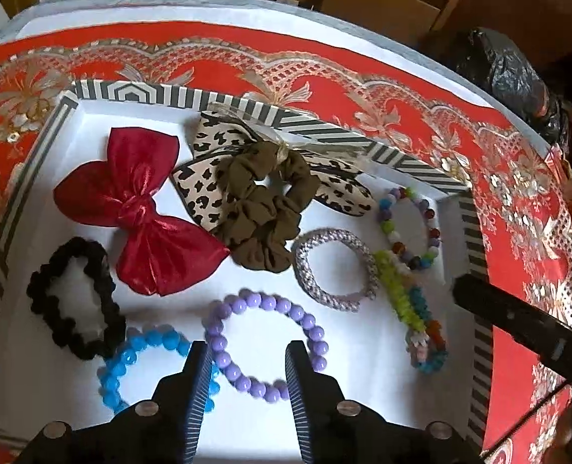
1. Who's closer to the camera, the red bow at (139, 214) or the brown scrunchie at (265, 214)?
The red bow
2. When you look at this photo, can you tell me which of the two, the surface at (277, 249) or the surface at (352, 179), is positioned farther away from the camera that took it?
The surface at (352, 179)
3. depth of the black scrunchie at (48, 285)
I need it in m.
0.132 m
